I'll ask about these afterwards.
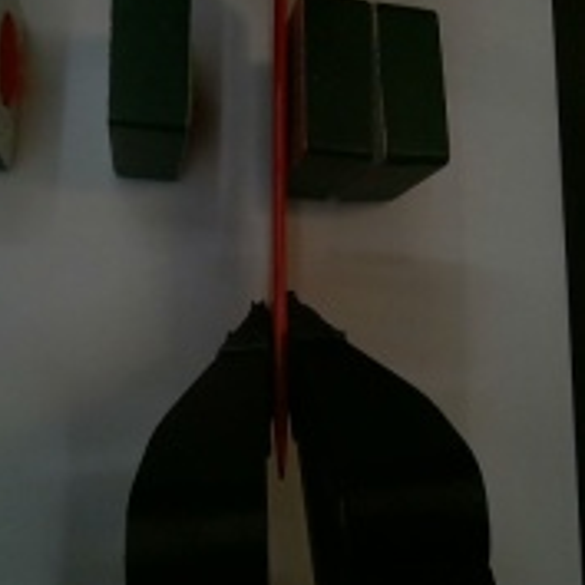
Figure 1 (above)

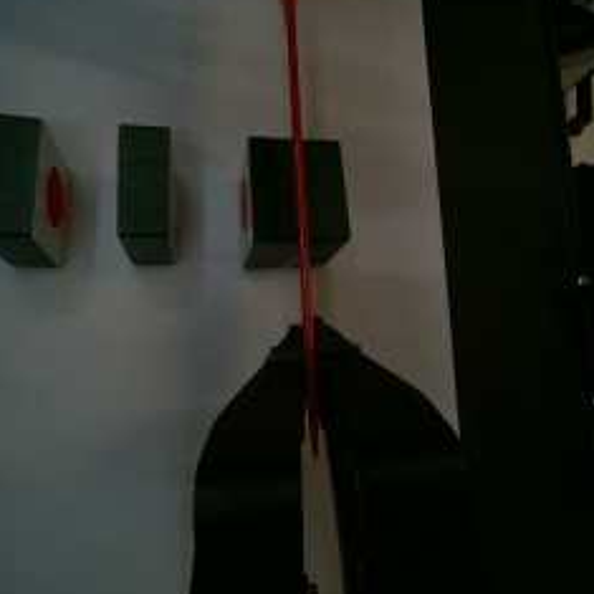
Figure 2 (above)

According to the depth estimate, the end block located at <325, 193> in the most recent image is 16 cm from the camera.
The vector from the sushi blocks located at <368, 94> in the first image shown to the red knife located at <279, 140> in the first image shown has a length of 3 cm.
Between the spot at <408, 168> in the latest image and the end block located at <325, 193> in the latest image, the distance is 8 cm.
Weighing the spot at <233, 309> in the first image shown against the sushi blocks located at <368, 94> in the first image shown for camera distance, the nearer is the sushi blocks located at <368, 94> in the first image shown.
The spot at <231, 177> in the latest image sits 19 cm from the camera.
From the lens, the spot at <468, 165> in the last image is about 22 cm away.
